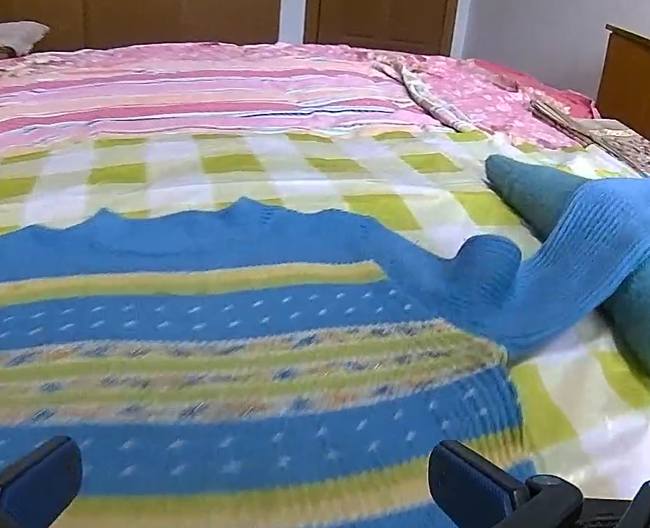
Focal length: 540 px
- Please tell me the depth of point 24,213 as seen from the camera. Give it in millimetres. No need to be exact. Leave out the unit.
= 404
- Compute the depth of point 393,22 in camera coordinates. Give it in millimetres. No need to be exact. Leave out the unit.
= 2821
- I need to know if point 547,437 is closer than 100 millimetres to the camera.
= No
